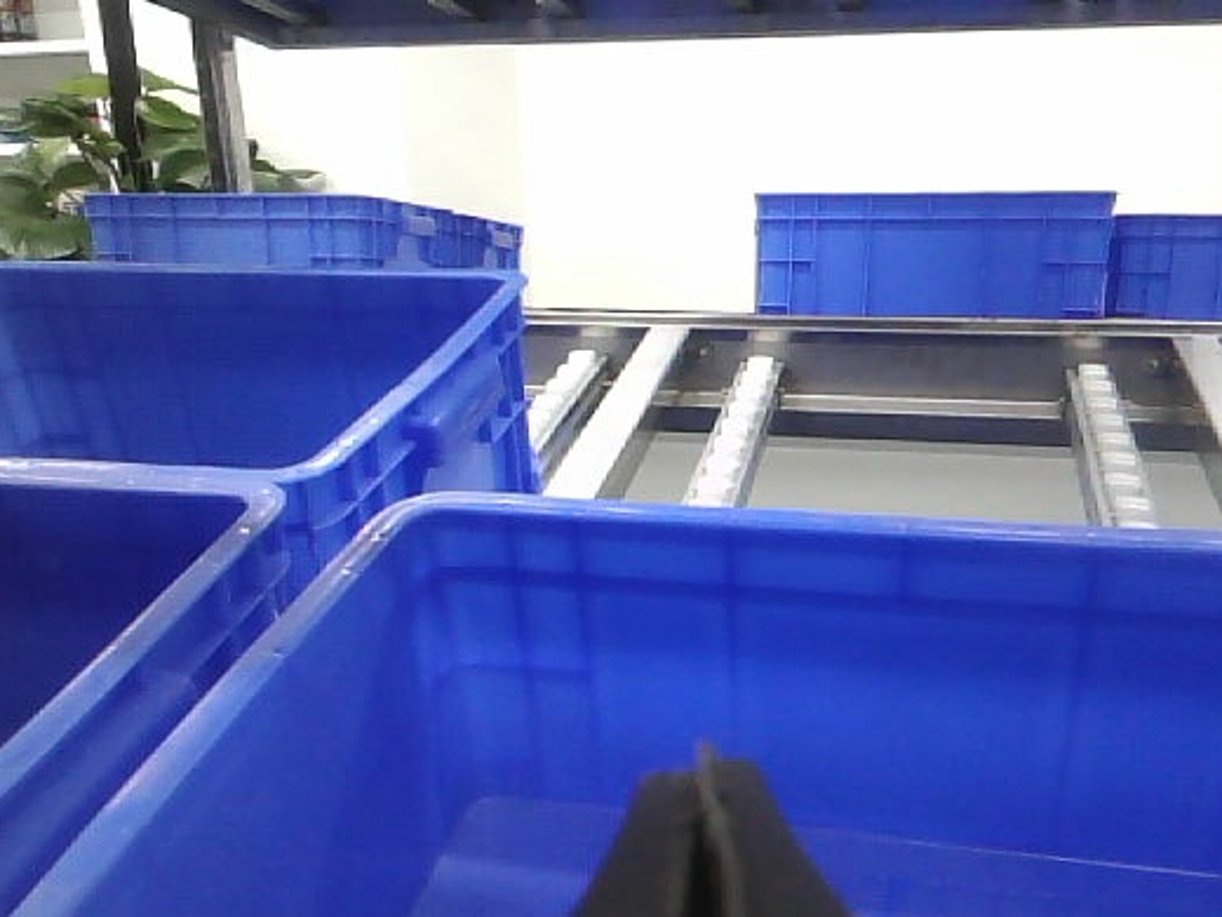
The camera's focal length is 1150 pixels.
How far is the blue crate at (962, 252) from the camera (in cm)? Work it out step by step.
Actual size ≈ 41.8 cm
Edges: (760, 255), (1108, 255)
Apparent size = 1108 - 760 = 348 px
Distance = focal length * actual size / apparent size = 1150 * 41.8 / 348 = 138.1 cm
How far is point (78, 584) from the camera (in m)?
0.548
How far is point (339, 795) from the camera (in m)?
0.430
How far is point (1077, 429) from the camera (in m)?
0.992
